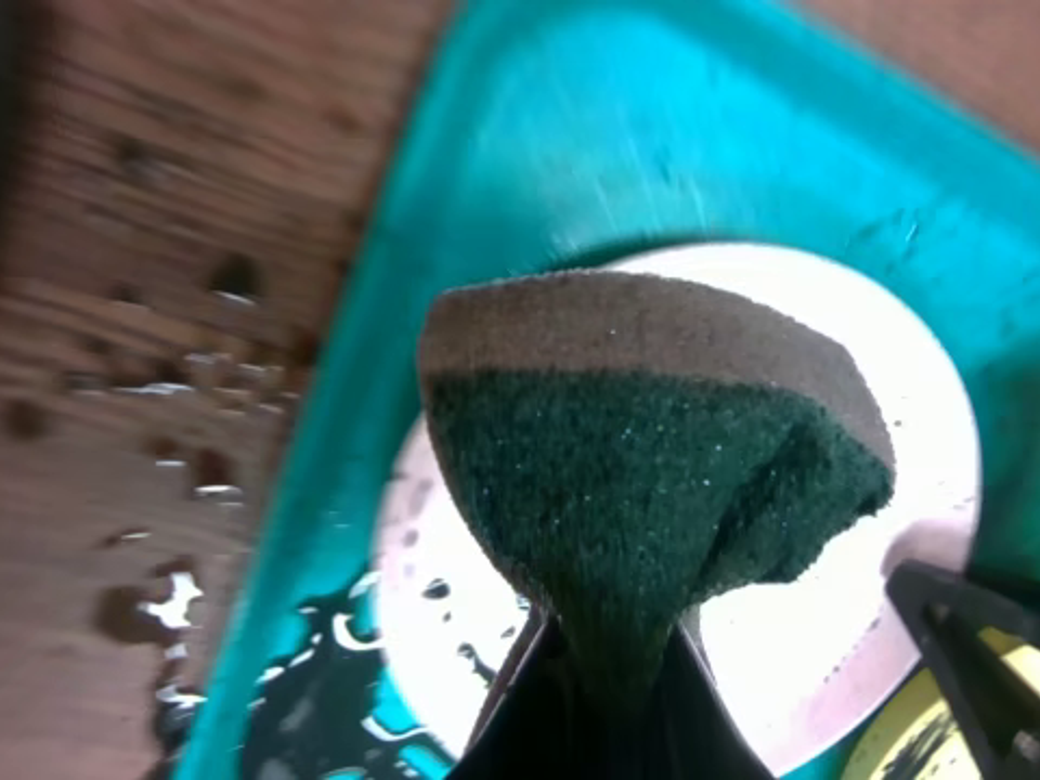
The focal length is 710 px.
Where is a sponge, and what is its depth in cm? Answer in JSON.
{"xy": [657, 430], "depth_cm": 7.6}
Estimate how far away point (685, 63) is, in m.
0.19
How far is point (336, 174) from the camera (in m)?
0.18
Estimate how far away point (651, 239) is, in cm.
19.9
